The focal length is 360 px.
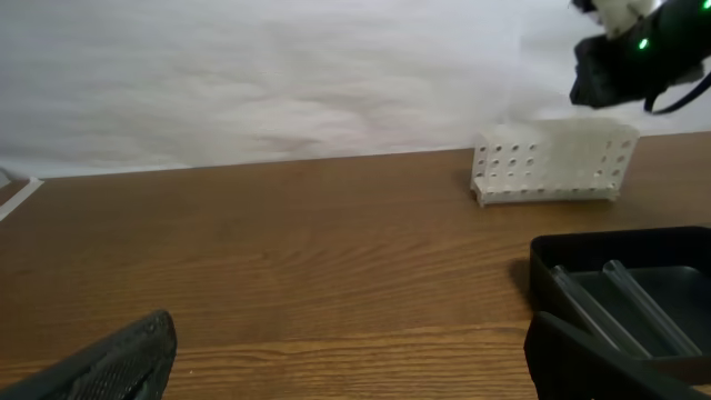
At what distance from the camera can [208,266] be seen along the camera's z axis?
40.1 centimetres

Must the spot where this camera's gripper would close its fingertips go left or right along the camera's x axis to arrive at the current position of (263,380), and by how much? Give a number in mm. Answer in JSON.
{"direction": "left", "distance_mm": 64}

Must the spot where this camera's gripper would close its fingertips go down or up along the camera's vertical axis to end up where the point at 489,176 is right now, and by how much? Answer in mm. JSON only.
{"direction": "up", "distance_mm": 67}

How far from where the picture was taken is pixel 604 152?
44.1 cm

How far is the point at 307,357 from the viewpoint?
29.1 centimetres

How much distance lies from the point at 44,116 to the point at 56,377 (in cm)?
71.0

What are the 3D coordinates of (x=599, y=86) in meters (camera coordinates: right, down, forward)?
(0.239, -0.109, 0.339)

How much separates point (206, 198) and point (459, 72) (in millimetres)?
443

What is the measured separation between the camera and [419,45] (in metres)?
0.55

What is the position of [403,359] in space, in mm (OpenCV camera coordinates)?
(45, 125, 283)

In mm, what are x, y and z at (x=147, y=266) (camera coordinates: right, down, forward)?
(-228, 74, 408)

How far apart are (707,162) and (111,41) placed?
0.92m

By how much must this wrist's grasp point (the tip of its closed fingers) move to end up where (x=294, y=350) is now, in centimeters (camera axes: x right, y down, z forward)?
(-4.4, 8.9, 20.2)

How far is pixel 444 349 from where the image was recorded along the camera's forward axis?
0.29m

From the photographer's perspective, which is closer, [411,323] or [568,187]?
[411,323]

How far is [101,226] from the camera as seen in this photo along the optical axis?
1.604 ft

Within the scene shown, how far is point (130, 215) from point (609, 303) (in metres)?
0.58

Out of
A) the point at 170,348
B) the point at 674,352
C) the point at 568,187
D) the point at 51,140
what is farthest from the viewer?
the point at 51,140

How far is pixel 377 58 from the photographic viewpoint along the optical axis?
560 mm

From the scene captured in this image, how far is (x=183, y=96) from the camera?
0.58 meters

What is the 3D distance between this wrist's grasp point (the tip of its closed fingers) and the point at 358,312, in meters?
0.24

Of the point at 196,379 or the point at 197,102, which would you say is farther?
the point at 197,102

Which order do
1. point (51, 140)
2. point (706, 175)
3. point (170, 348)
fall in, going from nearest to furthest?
1. point (170, 348)
2. point (706, 175)
3. point (51, 140)

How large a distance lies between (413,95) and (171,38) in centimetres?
38.3

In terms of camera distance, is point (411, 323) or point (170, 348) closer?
point (170, 348)

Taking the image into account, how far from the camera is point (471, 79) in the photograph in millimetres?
582

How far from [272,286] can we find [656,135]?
0.72 meters
